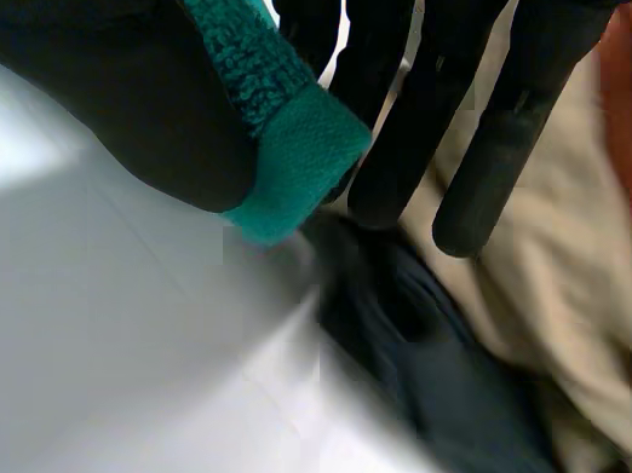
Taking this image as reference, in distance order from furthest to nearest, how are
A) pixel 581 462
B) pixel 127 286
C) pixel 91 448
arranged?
pixel 581 462, pixel 127 286, pixel 91 448

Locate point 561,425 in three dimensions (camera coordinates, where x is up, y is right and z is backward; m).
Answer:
(-0.078, 0.101, -0.195)

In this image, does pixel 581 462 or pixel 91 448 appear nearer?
pixel 91 448

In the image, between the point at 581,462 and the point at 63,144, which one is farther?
the point at 581,462

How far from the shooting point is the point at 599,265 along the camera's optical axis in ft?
0.515

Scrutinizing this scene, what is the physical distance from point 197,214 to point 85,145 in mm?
44

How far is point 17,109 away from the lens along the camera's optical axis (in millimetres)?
148

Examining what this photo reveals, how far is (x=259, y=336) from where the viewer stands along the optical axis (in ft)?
0.563

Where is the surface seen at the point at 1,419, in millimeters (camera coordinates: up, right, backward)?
(-42, -73, -109)

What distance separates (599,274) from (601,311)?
1.6 cm

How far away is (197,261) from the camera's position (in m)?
0.168

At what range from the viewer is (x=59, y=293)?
0.131 metres

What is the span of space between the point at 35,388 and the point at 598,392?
0.586 feet

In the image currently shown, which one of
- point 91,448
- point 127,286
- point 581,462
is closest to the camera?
point 91,448

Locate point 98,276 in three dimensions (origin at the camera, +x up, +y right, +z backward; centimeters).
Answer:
(-1.2, -6.4, -14.1)

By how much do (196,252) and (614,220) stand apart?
0.141 meters

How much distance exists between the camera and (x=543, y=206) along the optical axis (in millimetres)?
155

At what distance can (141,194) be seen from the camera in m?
0.164

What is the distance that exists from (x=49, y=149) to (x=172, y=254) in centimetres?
5.0

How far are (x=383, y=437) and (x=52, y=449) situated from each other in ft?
0.403

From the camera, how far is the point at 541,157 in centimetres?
15.1

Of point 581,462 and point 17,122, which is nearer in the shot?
point 17,122

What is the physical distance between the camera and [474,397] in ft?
0.531
